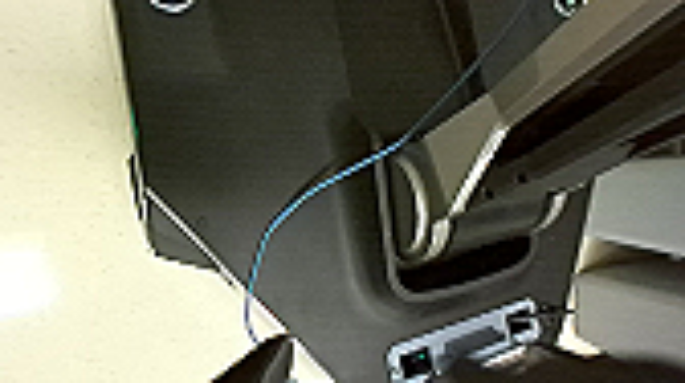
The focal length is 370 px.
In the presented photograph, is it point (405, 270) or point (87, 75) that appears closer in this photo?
point (405, 270)

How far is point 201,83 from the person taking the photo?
0.368 m

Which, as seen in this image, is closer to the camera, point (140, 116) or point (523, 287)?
point (140, 116)

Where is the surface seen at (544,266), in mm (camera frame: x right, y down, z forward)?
(272, 102, 499)

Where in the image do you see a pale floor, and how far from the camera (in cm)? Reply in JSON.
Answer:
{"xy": [63, 205], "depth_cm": 58.9}

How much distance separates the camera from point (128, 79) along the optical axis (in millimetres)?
348

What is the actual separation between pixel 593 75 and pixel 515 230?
0.215 m

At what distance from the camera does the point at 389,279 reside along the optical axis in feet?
1.257

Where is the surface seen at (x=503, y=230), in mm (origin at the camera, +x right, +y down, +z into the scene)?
(169, 41, 388)

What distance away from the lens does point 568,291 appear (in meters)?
0.517

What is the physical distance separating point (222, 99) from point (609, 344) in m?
1.080

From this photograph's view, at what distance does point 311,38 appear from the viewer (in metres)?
0.402

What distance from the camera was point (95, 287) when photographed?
0.615 metres

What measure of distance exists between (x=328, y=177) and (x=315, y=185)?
1.6cm

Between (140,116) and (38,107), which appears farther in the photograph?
(38,107)

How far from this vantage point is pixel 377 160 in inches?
14.79

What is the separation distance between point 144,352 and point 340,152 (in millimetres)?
531

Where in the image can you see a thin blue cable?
[303, 201]

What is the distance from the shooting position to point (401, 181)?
0.360m
